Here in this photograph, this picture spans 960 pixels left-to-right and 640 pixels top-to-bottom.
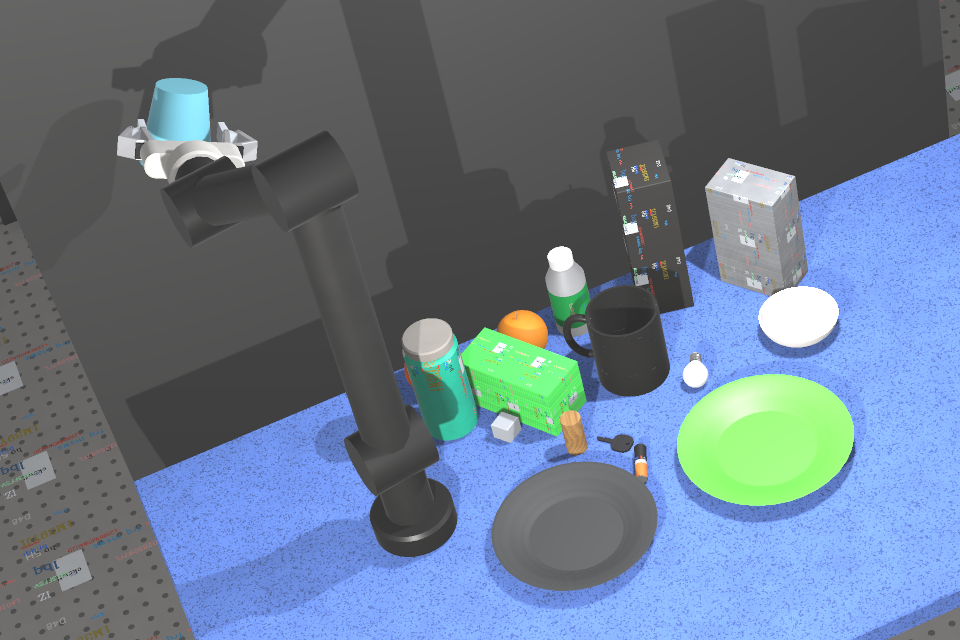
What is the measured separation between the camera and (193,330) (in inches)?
127.42

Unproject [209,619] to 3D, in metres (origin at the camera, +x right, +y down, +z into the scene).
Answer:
(-0.310, 0.344, 2.709)

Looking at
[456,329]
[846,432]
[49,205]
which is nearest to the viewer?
[846,432]

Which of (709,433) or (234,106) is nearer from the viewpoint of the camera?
(709,433)

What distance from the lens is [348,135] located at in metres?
3.130

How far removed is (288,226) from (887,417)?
0.788 metres

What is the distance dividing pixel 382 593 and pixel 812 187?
113.6 cm

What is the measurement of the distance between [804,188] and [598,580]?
106.6 centimetres

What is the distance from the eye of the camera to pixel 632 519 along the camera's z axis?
2.680 m

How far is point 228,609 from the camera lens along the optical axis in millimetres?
2714

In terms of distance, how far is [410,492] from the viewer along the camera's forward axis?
266.9 cm

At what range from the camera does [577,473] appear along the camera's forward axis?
107.80 inches

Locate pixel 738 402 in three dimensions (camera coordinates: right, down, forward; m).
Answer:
(0.304, 0.097, 2.774)

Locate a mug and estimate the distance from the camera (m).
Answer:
(624, 340), 2.763 m

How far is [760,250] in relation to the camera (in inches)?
112.36

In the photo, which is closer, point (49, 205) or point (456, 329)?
point (49, 205)

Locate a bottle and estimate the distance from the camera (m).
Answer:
[566, 289], 2.865 m

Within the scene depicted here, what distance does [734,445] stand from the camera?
2.736 metres

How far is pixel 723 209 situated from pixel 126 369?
2.934ft
